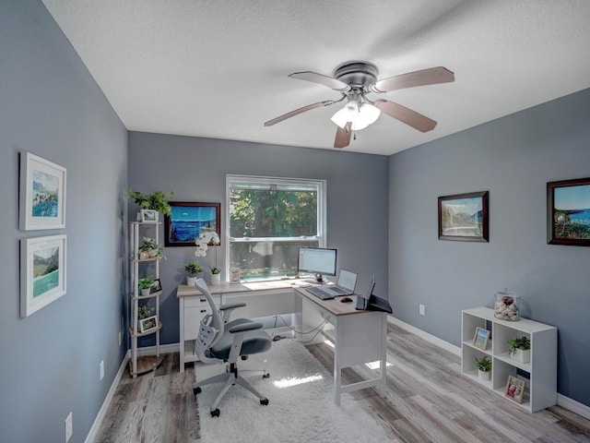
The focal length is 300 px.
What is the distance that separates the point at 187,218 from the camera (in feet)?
11.5

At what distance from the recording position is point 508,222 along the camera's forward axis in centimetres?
286

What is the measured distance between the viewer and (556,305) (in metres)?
2.47

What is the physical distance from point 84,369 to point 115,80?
1954 millimetres

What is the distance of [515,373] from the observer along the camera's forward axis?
270 cm

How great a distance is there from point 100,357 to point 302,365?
5.91 feet

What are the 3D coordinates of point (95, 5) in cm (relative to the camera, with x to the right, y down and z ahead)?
(-94, -101, 142)

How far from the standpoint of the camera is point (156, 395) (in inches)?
101

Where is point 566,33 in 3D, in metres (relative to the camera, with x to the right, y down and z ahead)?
(1.46, -1.01, 1.62)

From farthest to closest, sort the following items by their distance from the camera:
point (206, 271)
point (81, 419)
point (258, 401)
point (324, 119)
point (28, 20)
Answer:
point (206, 271)
point (324, 119)
point (258, 401)
point (81, 419)
point (28, 20)

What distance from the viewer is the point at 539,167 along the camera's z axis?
2.61m

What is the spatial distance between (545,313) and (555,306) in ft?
0.36

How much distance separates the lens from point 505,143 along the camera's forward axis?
2889 millimetres

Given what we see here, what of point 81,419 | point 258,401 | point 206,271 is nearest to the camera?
point 81,419

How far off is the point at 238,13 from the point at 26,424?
79.2 inches

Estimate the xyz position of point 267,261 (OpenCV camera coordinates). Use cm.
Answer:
(-36, 53, 395)

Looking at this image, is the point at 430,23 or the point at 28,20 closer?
the point at 28,20

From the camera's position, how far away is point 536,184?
2.63m

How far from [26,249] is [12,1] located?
0.94 meters

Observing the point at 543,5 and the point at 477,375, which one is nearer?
the point at 543,5

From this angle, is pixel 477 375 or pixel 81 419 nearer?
pixel 81 419

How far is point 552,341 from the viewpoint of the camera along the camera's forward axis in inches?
95.6

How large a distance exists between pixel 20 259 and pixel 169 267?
7.60 ft
